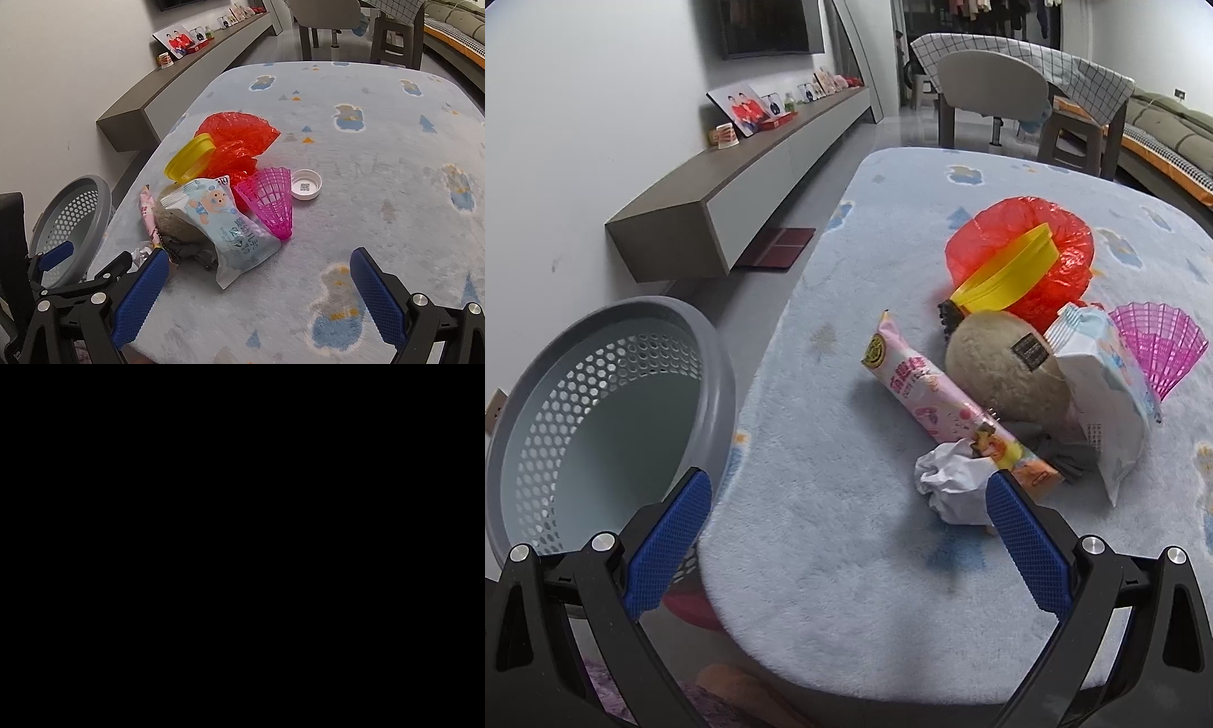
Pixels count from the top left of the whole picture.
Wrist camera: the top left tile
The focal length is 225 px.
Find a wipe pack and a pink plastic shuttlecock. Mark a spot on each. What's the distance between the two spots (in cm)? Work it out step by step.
Wipe pack: at (222, 232), depth ~ 19.5 cm
Pink plastic shuttlecock: at (271, 201), depth ~ 21.3 cm
Difference in the image plane ~ 5.2 cm
Depth difference = 21.3 - 19.5 = 1.8 cm
Distance = sqrt(difference in the image plane**2 + depth difference**2) = sqrt(5.2**2 + 1.8**2) = 5.5 cm
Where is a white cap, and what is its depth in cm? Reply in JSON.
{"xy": [306, 184], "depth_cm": 27.3}
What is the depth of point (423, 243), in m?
0.193
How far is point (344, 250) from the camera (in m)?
0.212
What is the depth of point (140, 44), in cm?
93.3
